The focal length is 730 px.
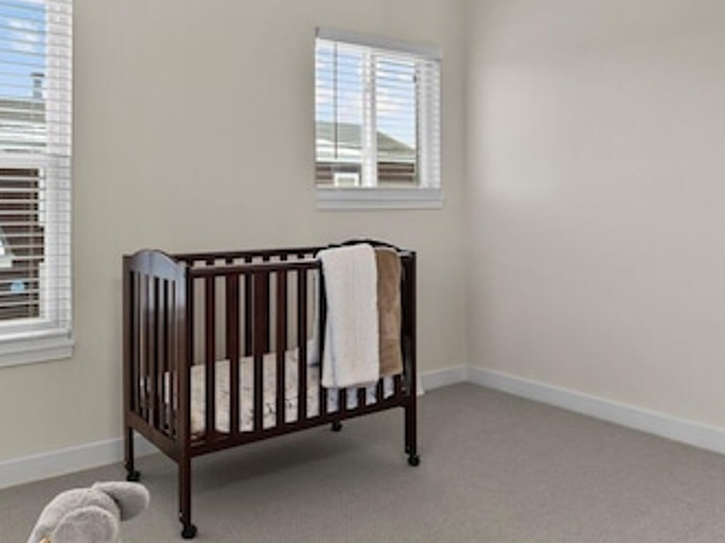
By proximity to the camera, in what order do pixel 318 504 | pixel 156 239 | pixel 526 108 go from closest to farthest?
pixel 318 504 → pixel 156 239 → pixel 526 108

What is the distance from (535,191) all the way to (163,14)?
1.95 metres

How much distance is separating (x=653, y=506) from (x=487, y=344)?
5.35 ft

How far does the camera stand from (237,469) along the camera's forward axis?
9.61 feet

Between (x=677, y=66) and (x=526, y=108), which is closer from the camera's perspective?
(x=677, y=66)

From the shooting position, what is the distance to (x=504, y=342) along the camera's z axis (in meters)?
3.92

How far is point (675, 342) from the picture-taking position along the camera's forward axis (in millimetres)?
3115

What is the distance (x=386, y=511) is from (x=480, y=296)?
5.83 feet

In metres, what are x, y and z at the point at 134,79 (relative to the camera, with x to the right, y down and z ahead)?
(-0.90, -0.77, 2.92)

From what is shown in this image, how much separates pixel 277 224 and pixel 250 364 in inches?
28.2

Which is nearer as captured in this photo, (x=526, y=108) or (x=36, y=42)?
(x=36, y=42)

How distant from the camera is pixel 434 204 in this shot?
396 cm

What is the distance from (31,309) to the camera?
2.84 meters

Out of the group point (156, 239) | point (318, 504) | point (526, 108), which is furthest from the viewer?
point (526, 108)

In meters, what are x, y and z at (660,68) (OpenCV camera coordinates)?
(1.30, -0.88, 3.04)

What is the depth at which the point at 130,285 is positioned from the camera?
283cm

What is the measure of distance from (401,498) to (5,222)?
5.66 feet

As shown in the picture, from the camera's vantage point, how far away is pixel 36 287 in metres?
2.83

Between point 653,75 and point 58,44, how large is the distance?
7.99 ft

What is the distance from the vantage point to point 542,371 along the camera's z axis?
3.73 metres

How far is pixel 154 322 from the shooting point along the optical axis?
2.60 metres

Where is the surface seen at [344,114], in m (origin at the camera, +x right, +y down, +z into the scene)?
(-0.08, -0.78, 3.61)

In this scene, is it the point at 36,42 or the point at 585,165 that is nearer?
the point at 36,42
